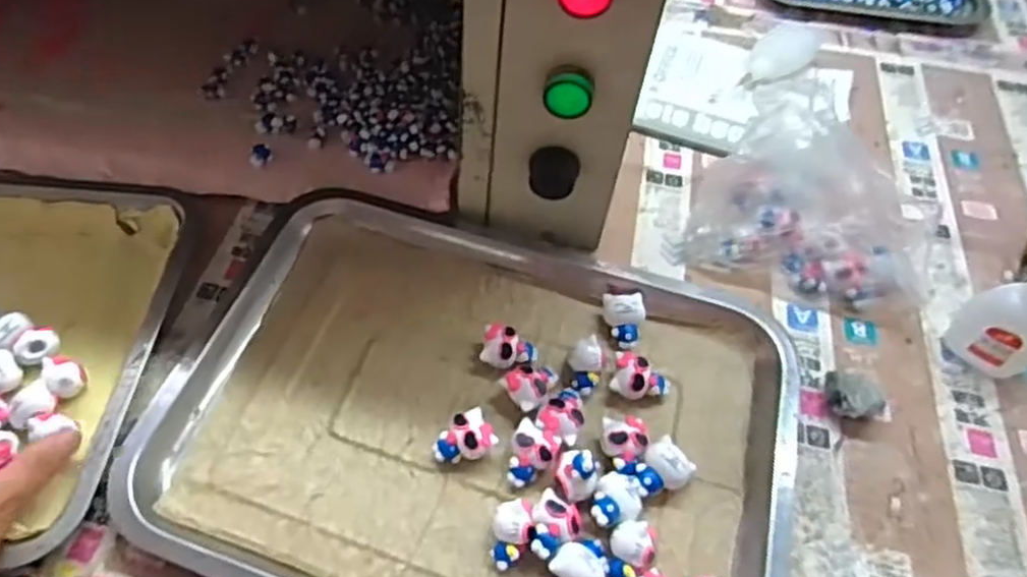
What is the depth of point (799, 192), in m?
0.461
